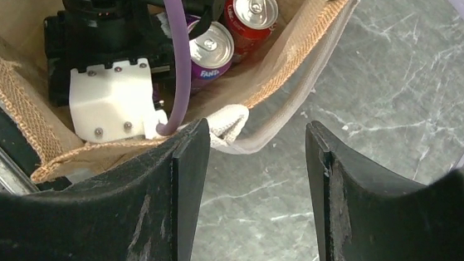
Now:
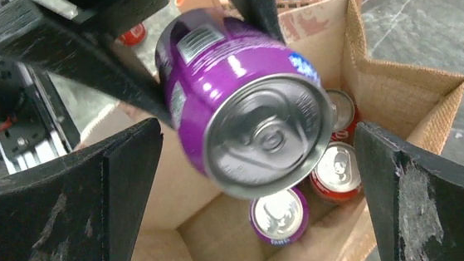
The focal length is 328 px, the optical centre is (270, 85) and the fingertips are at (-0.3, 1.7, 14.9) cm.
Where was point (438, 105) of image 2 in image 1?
out of view
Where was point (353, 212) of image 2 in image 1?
[268, 50]
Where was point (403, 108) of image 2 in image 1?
out of view
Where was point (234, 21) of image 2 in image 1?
out of view
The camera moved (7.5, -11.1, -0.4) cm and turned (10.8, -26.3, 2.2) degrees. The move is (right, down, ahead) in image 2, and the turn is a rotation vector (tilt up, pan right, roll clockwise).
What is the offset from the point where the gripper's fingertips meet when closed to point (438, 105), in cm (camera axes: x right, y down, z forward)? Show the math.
In image 1: out of view, so can't triangulate
Estimated depth ~ 25.3 cm
Right of the camera = (x - centre x) * depth / focal length = (438 - 270) * 25.3 / 328 = 13.0 cm
Down from the camera = (y - centre y) * depth / focal length = (105 - 85) * 25.3 / 328 = 1.5 cm
From the fingertips = (right, down, depth) - fingertips = (13.0, 1.5, 25.3) - (-0.3, 1.7, 14.9) = (13.3, -0.2, 10.4) cm
Would closing now pinch that exact spot? no
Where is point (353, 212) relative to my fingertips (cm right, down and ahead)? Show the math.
In image 1: (268, 50)
Lens distortion: small
Corrected for the turn = (268, 50) rotated by (-10.8, 26.3, -2.2) degrees = (430, 110)
Shift in y = 110 - 212 = -102 px
Pixels from centre = 110 - 85 = 25 px
Depth = (focal length * move down - pixels from centre * move ahead) / shift = (328 * (-11.1) - 25 * (-0.4)) / (-102) = (-3640.8 - (-10)) / (-102) = -3630.8 / (-102) = 35.6 cm
Right of the camera = (x - centre x) * depth / focal length = (353 - 270) * 35.6 / 328 = 9.0 cm
Down from the camera = (y - centre y) * depth / focal length = (212 - 85) * 35.6 / 328 = 13.8 cm
From the fingertips = (right, down, depth) - fingertips = (9.0, 13.8, 35.6) - (-0.3, 1.7, 14.9) = (9.3, 12.1, 20.7) cm
Would closing now pinch that exact spot? no
